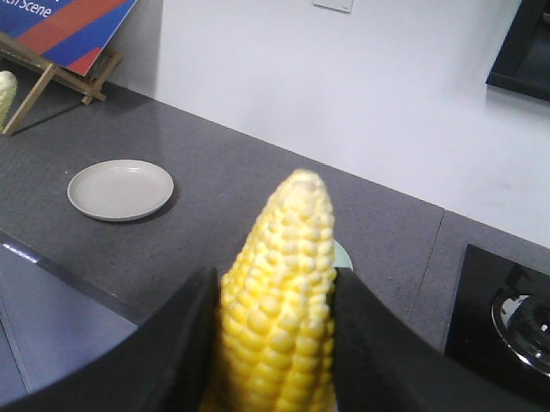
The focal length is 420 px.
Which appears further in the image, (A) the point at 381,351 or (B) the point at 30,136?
(B) the point at 30,136

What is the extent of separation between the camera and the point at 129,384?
0.210ft

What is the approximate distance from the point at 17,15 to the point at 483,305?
1.22 m

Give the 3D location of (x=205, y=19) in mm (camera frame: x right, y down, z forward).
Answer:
(-165, -433, 1048)

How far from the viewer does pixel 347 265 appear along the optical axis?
747 mm

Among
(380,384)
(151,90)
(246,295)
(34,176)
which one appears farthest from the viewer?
(151,90)

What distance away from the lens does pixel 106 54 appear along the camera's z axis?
1205 mm

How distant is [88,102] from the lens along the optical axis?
116.5 centimetres

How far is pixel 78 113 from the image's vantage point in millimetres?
1123

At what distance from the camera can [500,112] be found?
2.750ft

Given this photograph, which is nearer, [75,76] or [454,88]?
[454,88]

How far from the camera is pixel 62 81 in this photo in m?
1.13

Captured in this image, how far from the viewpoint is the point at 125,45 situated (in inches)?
47.70

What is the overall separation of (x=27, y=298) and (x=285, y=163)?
0.63 meters

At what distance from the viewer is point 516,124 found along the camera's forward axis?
835 mm

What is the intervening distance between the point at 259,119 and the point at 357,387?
106.1 centimetres

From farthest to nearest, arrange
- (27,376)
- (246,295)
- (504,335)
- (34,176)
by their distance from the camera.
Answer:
(27,376) > (34,176) > (504,335) > (246,295)

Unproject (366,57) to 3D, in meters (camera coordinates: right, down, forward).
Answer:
(0.199, -0.296, 0.910)

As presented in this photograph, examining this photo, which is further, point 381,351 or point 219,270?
point 219,270

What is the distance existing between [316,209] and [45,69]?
1.10 meters

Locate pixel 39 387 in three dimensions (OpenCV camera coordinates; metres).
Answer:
(-0.587, 0.484, 1.077)

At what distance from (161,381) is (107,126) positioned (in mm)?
1126

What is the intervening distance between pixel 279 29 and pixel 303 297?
95.6 centimetres
